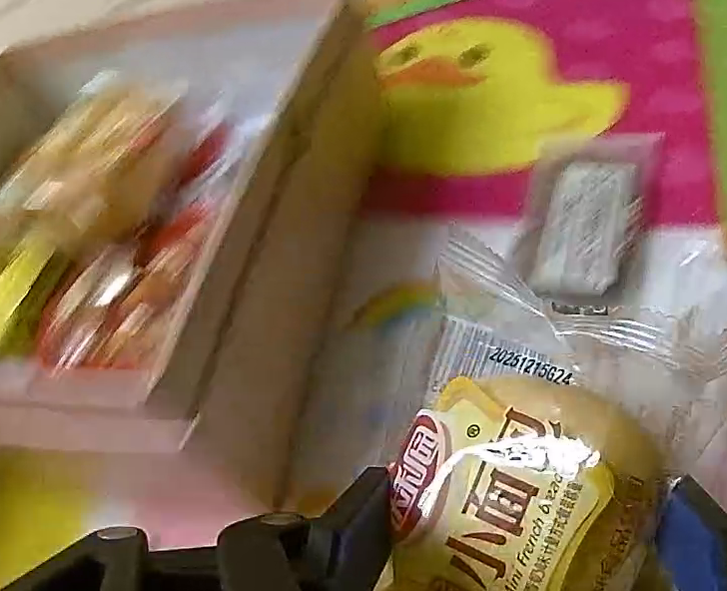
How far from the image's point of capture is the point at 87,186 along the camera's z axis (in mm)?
258

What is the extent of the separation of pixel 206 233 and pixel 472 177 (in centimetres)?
10.2

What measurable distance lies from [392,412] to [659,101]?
17.6 centimetres

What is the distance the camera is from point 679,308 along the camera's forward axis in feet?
0.70

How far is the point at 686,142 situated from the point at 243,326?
0.18 meters

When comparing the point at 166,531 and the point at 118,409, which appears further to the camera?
the point at 166,531

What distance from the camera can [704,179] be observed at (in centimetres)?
24.7

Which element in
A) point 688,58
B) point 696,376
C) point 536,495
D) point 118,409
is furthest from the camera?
point 688,58

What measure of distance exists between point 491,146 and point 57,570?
245 millimetres

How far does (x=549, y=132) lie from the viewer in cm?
28.8

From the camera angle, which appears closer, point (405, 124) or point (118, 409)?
point (118, 409)

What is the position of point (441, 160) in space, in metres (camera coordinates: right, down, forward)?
(0.030, -0.054, 0.291)

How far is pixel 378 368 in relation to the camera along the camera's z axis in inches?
9.08

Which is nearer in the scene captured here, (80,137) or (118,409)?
(118,409)

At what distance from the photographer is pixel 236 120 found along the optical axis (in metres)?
0.32

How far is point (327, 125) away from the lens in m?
0.25

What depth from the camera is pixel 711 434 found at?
0.591ft

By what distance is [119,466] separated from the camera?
0.18m

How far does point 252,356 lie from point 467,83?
0.608 ft

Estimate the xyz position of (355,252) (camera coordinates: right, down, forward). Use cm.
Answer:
(-0.3, -1.6, 26.8)

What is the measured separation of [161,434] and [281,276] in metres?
0.07

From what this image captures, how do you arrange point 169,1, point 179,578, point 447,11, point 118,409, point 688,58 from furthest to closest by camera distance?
point 169,1
point 447,11
point 688,58
point 118,409
point 179,578

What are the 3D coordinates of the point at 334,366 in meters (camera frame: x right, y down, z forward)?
(-0.010, 0.022, 0.236)
